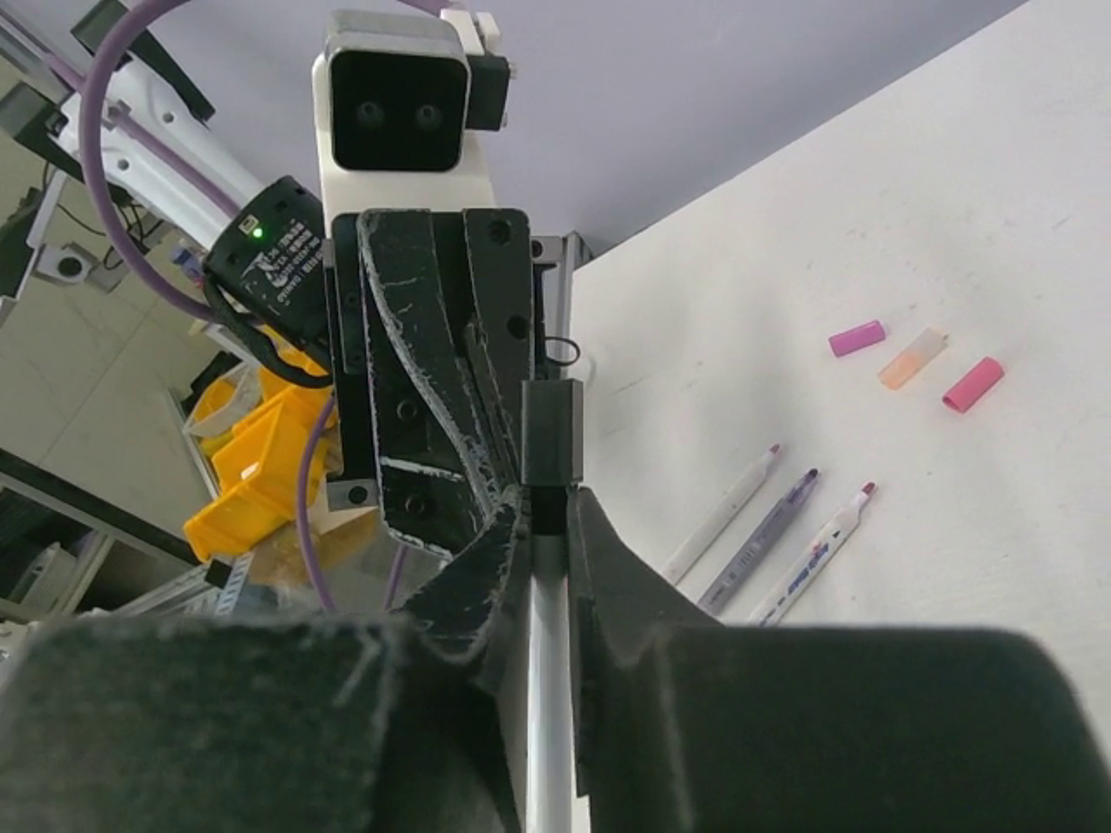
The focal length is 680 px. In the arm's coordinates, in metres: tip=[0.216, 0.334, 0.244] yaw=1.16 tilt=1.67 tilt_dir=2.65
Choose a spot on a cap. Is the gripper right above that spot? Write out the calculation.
Cap: at (985, 373)
Going straight down, the gripper lands at: (551, 501)
Gap right in the image ≈ 0.117 m
Gap up in the image ≈ 0.173 m
Image right, in the arm's axes = (cos(yaw), sin(yaw)) = (cos(1.16), sin(1.16)) = (0.399, 0.917)
Image up, in the arm's axes = (-sin(yaw), cos(yaw)) = (-0.917, 0.399)
Move = gap right * image right + gap up * image up = 0.117 * (0.399, 0.917) + 0.173 * (-0.917, 0.399) = (-0.112, 0.176) m
Target = tip + move = (0.216, 0.334) + (-0.112, 0.176) = (0.104, 0.510) m
Length of the move = sqrt((-0.112)^2 + 0.176^2) = 0.209 m
Lined up (within 0.02 m)? 0.209 >= 0.02, so no
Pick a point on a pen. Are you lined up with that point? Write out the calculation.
Pen: at (761, 538)
Going straight down, the gripper lands at: (551, 501)
Gap right in the image ≈ -0.019 m (measured parallel to the ground, though from here the point appears right of the landing spot)
Gap up in the image ≈ 0.128 m (measured parallel to the ground, though from here the point appears below the landing spot)
Image right, in the arm's axes = (cos(yaw), sin(yaw)) = (cos(1.16), sin(1.16)) = (0.399, 0.917)
Image up, in the arm's axes = (-sin(yaw), cos(yaw)) = (-0.917, 0.399)
Move = gap right * image right + gap up * image up = -0.019 * (0.399, 0.917) + 0.128 * (-0.917, 0.399) = (-0.125, 0.034) m
Target = tip + move = (0.216, 0.334) + (-0.125, 0.034) = (0.091, 0.368) m
Length of the move = sqrt((-0.125)^2 + 0.034^2) = 0.130 m
Lined up (within 0.02 m)? 0.130 >= 0.02, so no
